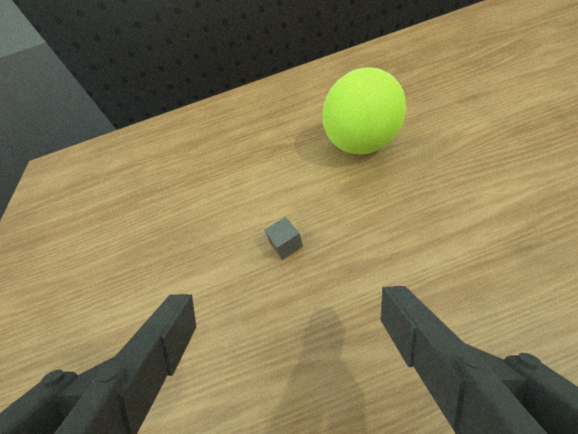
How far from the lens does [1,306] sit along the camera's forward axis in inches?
8.34

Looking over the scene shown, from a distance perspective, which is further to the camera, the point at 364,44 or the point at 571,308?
the point at 364,44

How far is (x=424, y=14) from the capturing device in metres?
0.690

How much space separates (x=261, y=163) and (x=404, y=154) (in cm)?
13.2

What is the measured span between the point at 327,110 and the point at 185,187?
0.498 feet

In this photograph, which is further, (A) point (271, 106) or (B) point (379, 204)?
(A) point (271, 106)

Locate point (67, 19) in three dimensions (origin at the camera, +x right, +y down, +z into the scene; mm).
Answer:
(-413, -368, 484)

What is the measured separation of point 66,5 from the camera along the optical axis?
0.471 meters

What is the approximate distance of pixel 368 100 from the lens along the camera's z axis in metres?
0.192

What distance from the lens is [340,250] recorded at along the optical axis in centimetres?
19.0

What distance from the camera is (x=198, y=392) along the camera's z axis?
5.97 inches

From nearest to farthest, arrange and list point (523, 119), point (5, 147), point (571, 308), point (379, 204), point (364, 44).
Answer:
1. point (571, 308)
2. point (379, 204)
3. point (523, 119)
4. point (364, 44)
5. point (5, 147)

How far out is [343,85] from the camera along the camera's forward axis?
20.2 cm

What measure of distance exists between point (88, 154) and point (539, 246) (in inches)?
17.73

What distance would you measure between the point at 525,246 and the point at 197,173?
0.270m

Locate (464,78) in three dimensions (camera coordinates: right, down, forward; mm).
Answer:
(185, -146, 284)

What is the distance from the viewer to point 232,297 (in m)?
0.183
